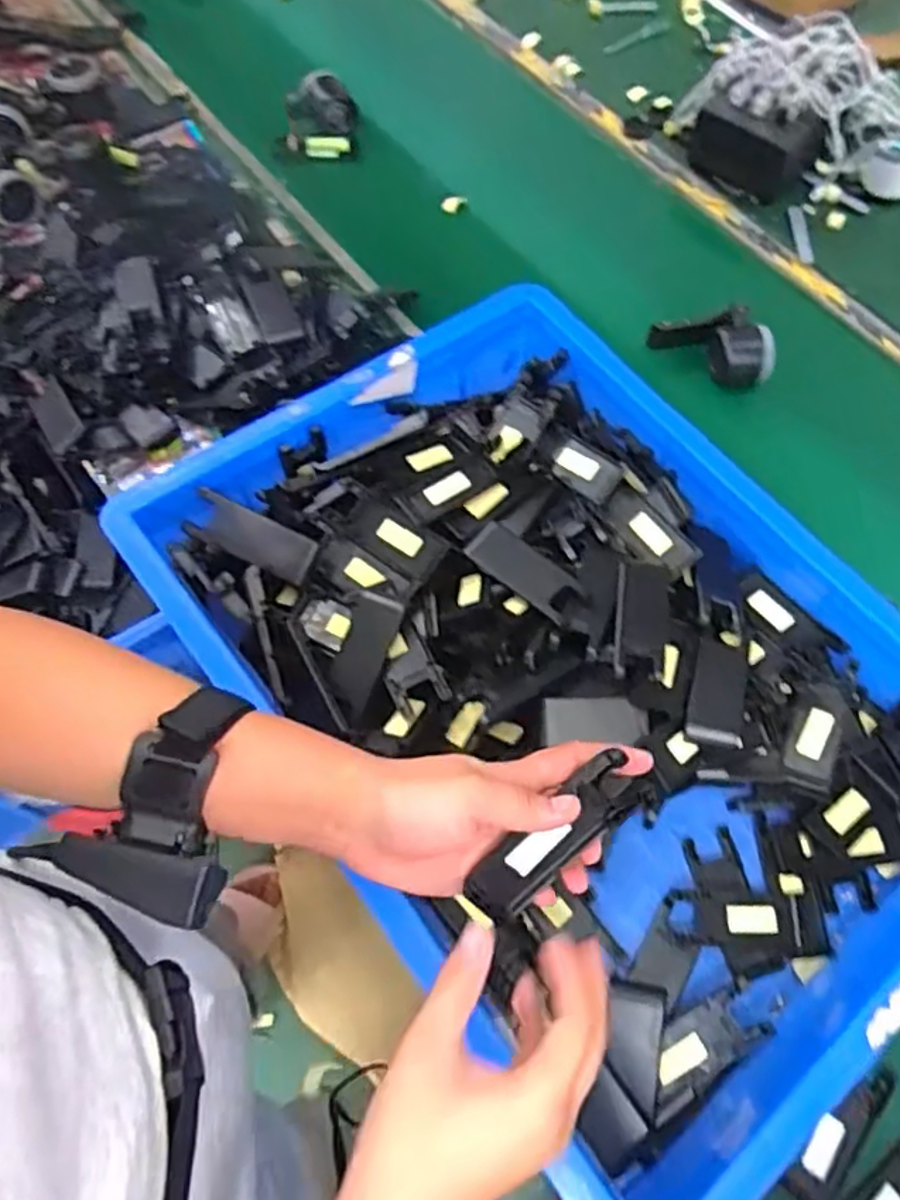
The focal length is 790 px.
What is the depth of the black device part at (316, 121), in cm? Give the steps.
Opposite edges: (321, 70), (321, 161)
True size ≈ 11.7 cm
Size in the image = 161 − 70 = 91 px
Distance from the camera = focal length × true size ÷ size in the image = 790 × 11.7 ÷ 91 = 101.6 cm
